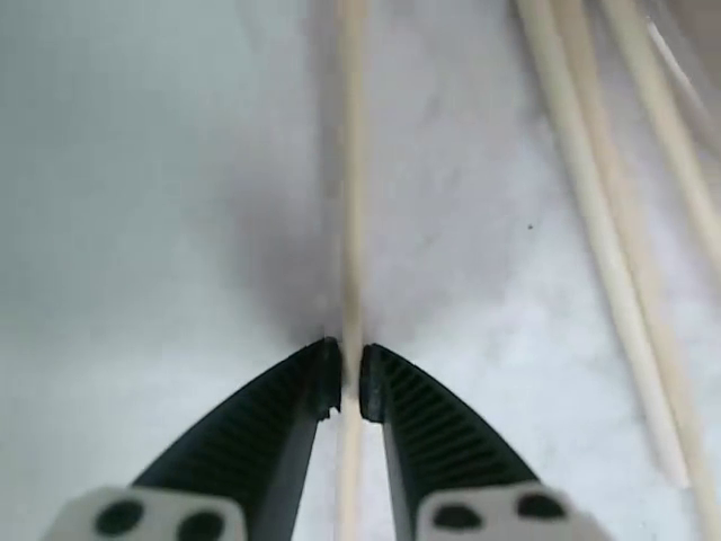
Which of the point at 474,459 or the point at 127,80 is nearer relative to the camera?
the point at 474,459

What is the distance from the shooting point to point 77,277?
14.3cm

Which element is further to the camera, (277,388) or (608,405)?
(608,405)

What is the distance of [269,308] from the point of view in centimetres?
15.1

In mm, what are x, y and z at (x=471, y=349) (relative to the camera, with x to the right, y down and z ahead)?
(30, 24, 155)

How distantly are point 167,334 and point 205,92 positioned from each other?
0.070m

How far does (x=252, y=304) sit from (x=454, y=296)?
0.197ft

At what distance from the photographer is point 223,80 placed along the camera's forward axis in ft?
0.424

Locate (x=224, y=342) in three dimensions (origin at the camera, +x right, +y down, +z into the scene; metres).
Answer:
(-0.044, 0.021, 0.153)

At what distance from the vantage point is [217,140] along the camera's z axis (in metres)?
0.134

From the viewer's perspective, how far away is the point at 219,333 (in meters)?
0.152

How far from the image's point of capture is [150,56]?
12.6 centimetres

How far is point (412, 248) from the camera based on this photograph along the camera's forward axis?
0.147m

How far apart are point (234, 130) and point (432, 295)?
0.238ft

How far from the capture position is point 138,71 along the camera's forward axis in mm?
127

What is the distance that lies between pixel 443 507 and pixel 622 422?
0.112 meters

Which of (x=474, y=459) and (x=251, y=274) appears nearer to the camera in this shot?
(x=474, y=459)
